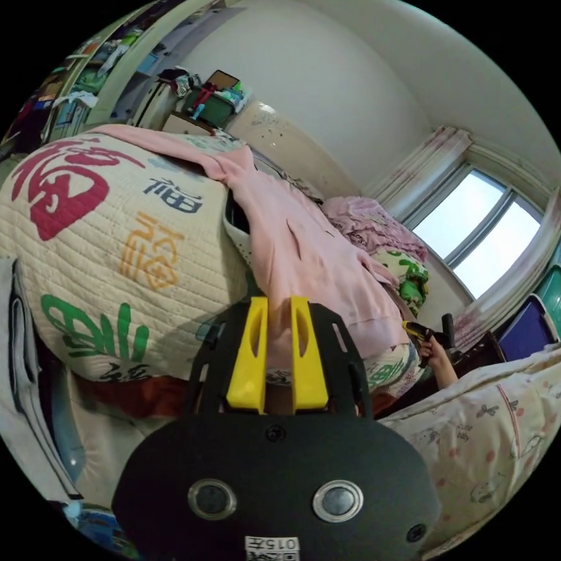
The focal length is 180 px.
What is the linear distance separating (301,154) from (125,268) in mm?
3398

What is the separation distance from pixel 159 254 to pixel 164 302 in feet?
0.193

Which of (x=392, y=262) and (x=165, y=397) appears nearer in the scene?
(x=165, y=397)

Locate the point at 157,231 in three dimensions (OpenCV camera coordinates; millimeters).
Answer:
(-156, -65, 192)

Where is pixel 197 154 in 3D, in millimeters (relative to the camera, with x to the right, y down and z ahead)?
(-209, -327, 365)

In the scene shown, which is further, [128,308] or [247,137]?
[247,137]

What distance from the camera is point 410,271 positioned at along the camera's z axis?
4.645 ft

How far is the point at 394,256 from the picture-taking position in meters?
1.489

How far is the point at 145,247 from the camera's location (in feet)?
0.582

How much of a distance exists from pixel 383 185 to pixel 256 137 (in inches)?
92.44

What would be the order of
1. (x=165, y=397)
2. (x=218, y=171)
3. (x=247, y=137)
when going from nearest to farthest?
1. (x=165, y=397)
2. (x=218, y=171)
3. (x=247, y=137)

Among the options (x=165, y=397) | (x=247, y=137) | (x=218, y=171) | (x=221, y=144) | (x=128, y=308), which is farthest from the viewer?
(x=247, y=137)

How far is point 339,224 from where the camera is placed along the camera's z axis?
172.2cm

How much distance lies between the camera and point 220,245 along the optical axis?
245mm

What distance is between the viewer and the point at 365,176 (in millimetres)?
3103

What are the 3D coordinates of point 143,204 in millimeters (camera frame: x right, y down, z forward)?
(-187, -108, 190)

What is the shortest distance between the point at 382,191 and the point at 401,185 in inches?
14.74

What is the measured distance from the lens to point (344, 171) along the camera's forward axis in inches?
119.21

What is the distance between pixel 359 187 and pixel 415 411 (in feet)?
13.234

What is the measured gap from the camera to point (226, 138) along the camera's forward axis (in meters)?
1.811

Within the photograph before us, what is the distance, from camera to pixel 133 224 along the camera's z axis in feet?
0.563

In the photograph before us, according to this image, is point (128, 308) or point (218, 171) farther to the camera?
point (218, 171)

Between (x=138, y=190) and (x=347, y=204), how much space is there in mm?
2180
